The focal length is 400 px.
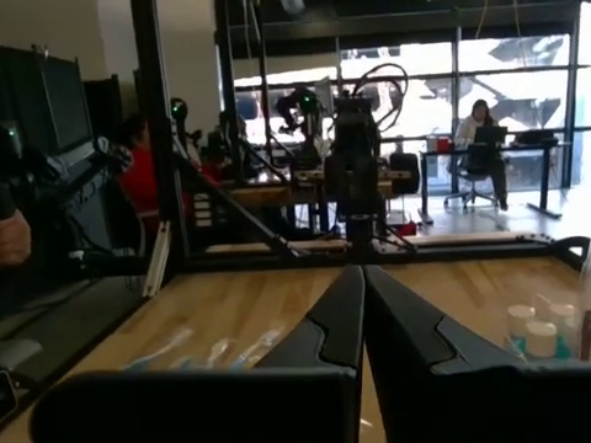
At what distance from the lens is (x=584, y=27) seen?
388.7cm

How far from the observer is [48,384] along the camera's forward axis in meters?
0.474

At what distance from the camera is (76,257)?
2.814ft

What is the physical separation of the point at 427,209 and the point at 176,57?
2960 mm

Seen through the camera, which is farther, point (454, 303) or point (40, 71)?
point (40, 71)

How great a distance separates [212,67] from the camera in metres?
3.634

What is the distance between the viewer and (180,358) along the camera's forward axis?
0.496 metres

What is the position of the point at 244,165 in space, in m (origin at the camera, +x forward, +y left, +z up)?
(2.029, 0.249, 0.280)

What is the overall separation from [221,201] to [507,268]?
536 mm

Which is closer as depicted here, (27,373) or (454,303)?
(27,373)

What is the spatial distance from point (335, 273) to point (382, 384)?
2.124 ft

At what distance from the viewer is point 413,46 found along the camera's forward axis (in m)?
4.268

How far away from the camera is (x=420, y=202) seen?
14.548ft

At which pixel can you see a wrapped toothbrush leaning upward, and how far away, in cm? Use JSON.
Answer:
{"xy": [566, 325], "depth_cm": 30.4}

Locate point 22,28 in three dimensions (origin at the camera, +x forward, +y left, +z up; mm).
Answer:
(3363, 2175, 1546)

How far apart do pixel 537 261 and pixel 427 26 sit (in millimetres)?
4258

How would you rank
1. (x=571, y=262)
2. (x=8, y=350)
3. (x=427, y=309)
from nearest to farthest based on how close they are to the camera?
(x=427, y=309)
(x=8, y=350)
(x=571, y=262)

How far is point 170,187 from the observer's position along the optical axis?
772 mm
